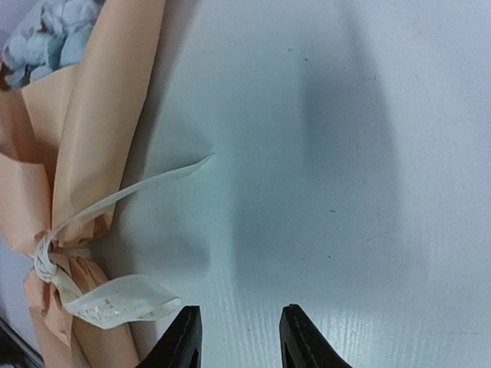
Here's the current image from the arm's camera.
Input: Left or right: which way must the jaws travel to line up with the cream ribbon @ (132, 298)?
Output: left
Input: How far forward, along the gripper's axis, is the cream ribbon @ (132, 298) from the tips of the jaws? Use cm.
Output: 1.7
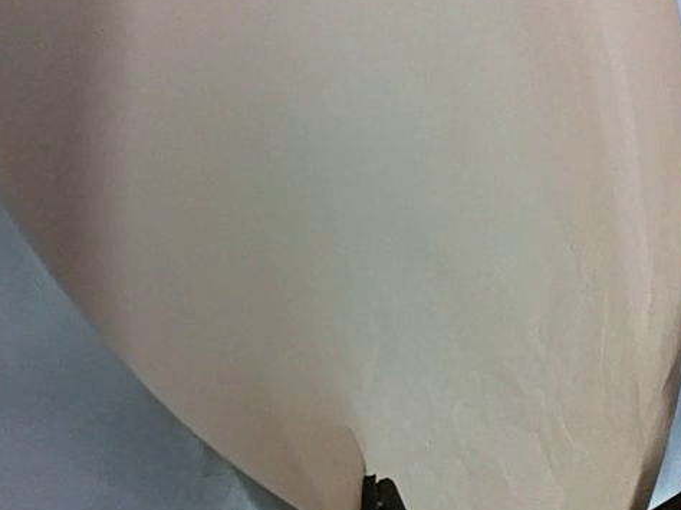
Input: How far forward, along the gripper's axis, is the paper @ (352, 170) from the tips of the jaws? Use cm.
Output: 7.6
